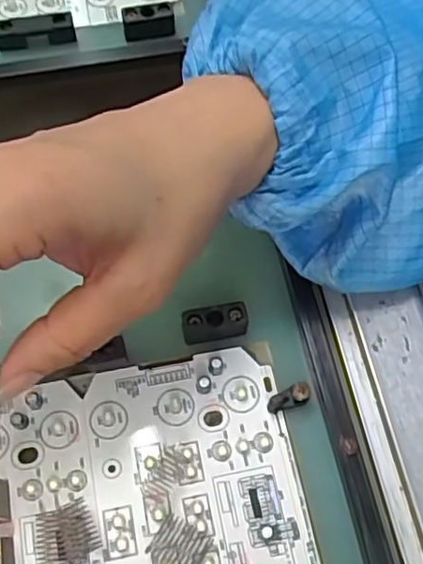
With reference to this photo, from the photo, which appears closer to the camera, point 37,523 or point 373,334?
point 37,523

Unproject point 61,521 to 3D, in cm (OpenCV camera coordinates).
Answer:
(-6.3, 10.2, 26.1)

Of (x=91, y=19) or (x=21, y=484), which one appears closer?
(x=21, y=484)

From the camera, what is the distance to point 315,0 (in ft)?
0.78

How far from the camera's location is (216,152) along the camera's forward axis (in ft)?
0.70

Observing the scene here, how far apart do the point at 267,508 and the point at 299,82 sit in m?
0.17

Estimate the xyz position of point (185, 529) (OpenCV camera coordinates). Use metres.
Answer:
(-0.011, 0.105, 0.261)

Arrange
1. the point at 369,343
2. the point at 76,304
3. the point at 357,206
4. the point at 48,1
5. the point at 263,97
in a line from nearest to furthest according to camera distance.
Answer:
the point at 76,304, the point at 263,97, the point at 357,206, the point at 369,343, the point at 48,1

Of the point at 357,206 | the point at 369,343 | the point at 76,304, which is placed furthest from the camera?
the point at 369,343

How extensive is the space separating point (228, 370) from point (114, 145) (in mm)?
132

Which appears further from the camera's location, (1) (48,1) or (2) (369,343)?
(1) (48,1)

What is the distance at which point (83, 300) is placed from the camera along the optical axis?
0.21m

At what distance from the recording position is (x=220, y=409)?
0.929ft

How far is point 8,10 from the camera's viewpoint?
15.18 inches

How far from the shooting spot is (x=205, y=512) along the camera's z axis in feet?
0.87

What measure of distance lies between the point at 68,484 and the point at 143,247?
0.417 ft

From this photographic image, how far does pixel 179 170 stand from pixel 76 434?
0.14 meters

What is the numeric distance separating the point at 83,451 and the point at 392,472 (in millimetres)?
136

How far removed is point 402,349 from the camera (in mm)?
288

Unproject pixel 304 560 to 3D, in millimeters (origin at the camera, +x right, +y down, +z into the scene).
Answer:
(39, 117, 258)

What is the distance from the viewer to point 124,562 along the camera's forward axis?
256 millimetres

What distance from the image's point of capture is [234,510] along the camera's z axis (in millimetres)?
266

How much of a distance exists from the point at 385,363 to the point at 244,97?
0.14m
